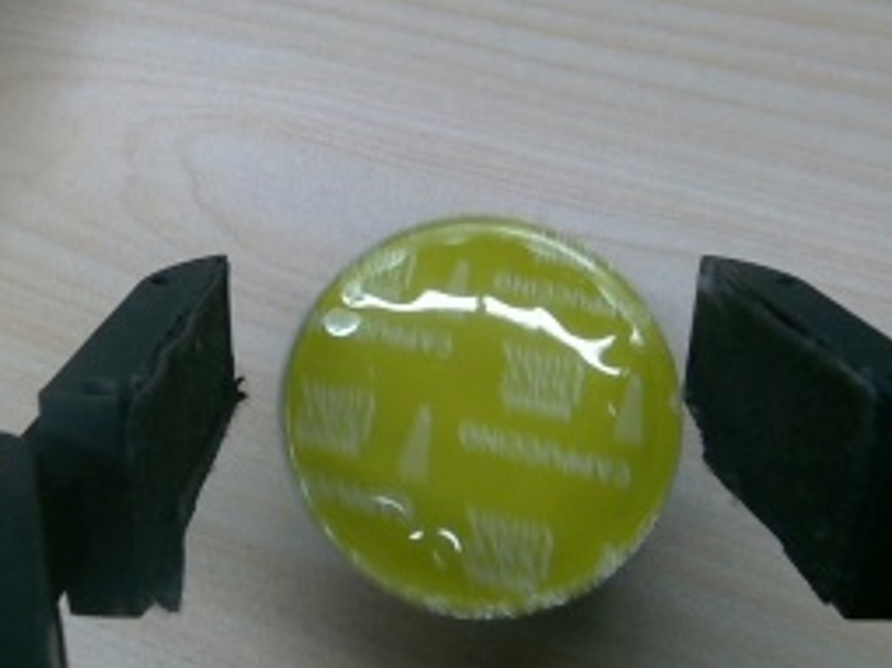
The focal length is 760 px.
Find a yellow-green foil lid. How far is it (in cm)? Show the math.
Position in the image: (484, 421)
Edge pixels: (303, 329), (659, 507)
Apparent size = √((659 - 303)² + (507 - 329)²) = 398 px
Actual size ≈ 5.1 cm
Depth = focal length · actual size / apparent size = 760 · 5.1 / 398 = 9.7 cm
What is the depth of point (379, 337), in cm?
10.3
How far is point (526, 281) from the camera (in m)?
0.105
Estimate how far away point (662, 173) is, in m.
0.153
